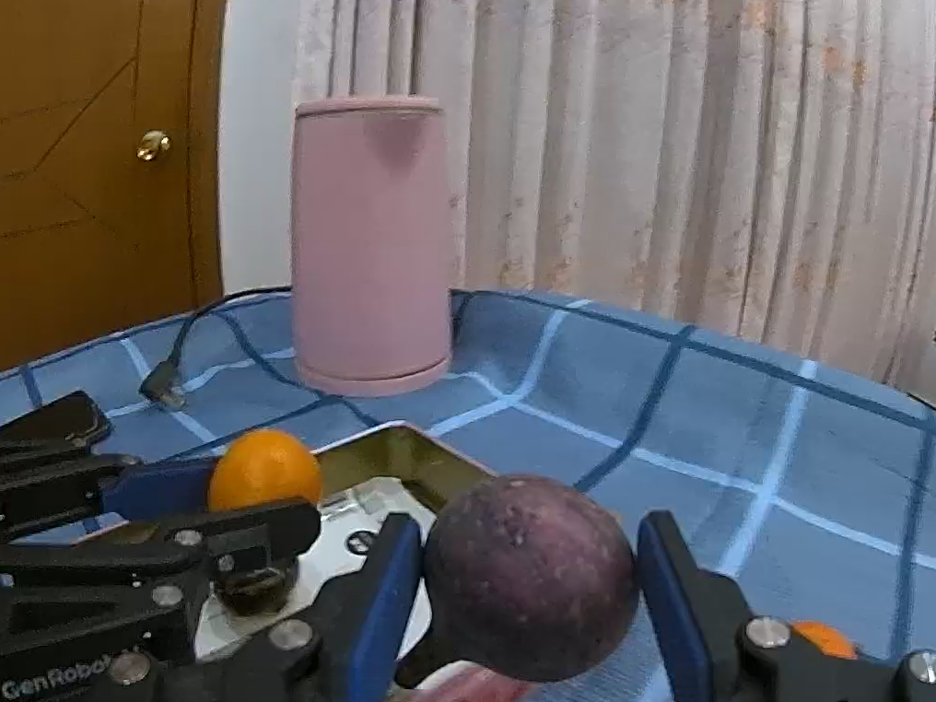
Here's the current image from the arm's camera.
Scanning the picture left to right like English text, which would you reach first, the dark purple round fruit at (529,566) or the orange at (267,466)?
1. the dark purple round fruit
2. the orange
2
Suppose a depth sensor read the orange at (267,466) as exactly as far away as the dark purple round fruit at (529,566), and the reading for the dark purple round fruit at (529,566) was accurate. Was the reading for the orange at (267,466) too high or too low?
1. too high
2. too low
2
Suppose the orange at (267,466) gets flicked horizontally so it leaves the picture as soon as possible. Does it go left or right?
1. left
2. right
1
